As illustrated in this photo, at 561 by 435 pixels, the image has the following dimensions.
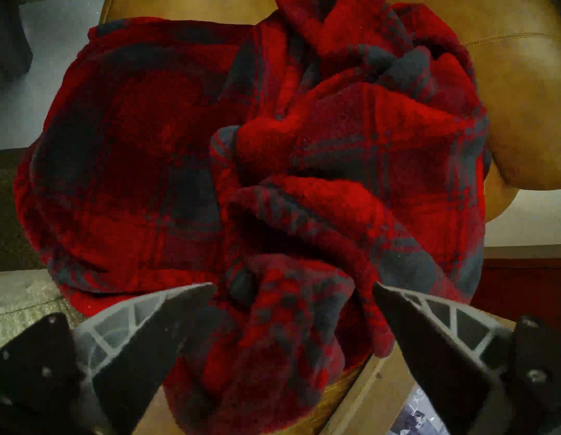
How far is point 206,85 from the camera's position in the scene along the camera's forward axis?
0.671 feet

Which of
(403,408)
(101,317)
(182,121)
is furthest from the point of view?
(403,408)

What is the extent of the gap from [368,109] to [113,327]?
6.52 inches

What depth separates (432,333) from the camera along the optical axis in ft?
0.229

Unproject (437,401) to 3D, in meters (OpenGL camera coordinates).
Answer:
(0.047, -0.056, -0.064)

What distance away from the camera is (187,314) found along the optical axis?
95 millimetres

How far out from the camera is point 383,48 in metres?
0.191

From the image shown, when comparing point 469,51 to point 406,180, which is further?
point 469,51

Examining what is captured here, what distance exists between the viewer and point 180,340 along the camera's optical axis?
91 millimetres

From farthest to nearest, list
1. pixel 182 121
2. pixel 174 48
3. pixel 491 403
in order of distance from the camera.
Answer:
pixel 174 48, pixel 182 121, pixel 491 403

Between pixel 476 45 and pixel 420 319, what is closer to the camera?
pixel 420 319

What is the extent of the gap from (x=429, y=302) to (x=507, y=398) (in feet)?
0.137

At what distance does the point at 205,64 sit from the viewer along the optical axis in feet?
0.699

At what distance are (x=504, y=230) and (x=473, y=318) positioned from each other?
169.8 centimetres

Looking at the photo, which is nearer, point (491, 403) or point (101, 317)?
point (491, 403)

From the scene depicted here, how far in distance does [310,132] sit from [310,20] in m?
0.145

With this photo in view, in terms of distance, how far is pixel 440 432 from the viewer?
23.5cm

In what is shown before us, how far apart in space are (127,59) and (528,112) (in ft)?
2.110

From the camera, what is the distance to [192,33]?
278mm

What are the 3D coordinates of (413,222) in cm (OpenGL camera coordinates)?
(8.9, -0.3, -16.4)

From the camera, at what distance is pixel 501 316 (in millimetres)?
945

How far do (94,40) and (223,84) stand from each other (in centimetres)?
29.5

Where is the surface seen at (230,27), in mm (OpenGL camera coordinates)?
(-70, 258, -316)
